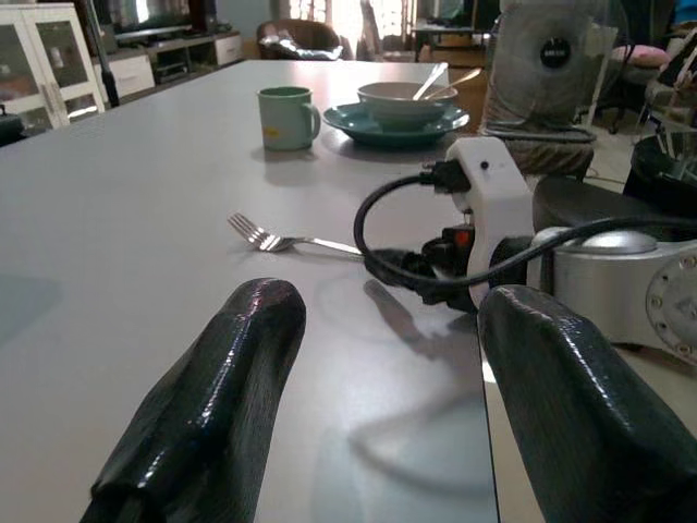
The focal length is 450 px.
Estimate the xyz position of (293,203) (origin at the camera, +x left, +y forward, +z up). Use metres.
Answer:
(0.067, 0.492, 0.064)

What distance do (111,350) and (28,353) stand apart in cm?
5.3

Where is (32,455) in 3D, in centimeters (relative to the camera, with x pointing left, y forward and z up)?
(16.5, 22.6, -10.0)

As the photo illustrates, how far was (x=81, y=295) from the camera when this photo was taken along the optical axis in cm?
34.6

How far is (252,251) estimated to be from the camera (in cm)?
40.2

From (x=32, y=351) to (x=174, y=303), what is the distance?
0.307 ft

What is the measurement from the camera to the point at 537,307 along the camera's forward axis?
84 millimetres

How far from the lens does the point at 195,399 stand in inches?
2.39

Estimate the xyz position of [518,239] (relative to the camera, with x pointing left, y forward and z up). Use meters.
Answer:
(-0.104, 0.280, 0.014)

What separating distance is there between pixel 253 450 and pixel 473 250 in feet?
0.812

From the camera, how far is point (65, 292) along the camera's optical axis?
0.349 m

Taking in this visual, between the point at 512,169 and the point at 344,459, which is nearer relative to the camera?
the point at 344,459

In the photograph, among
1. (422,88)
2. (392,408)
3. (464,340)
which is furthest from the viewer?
(422,88)

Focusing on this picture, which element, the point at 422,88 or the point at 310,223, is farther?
the point at 422,88

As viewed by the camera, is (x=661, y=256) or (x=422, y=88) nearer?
(x=661, y=256)

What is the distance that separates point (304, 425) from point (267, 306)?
0.178 metres

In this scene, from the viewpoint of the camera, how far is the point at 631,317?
0.242 m

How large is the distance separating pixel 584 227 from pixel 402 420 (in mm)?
151

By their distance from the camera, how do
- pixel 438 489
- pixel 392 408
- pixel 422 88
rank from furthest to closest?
pixel 422 88
pixel 392 408
pixel 438 489

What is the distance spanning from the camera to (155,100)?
939 mm

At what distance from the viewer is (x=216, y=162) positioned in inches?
23.98

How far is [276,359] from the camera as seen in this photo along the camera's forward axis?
0.086 meters

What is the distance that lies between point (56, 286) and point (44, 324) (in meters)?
0.052
